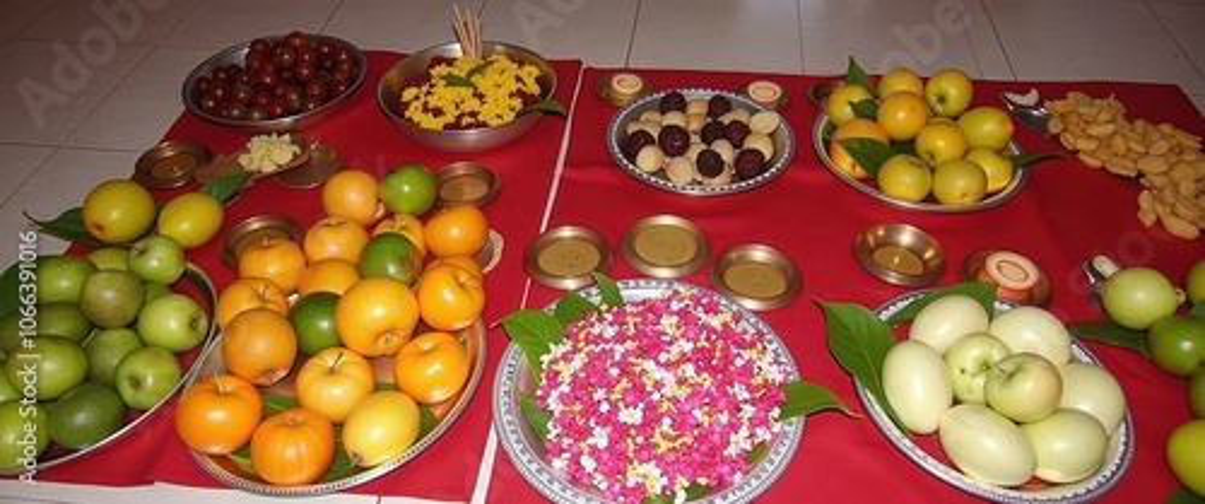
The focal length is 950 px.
Measured from the camera, the bowl of yellow flowers at <468, 95> is 125.6cm away.
Straight-line distance, the spot at <1076, 196> to the steel bowl at <461, 136>: 78.0cm.
The spot at <73, 377> lies at roughly 91.0cm from the camera.
In the real scene, the bowl of yellow flowers at <468, 95> and the spot at <1061, 266> are separated by 76.0cm, point to point.
The large steel tray of fruit at <360, 476> is at a depth of 85.1cm.
In camera coordinates, the bowl of dark red cherries at <275, 83> has a depth of 130.4cm.
The photo places the steel bowl at <461, 136> at a depth of 121.9cm.
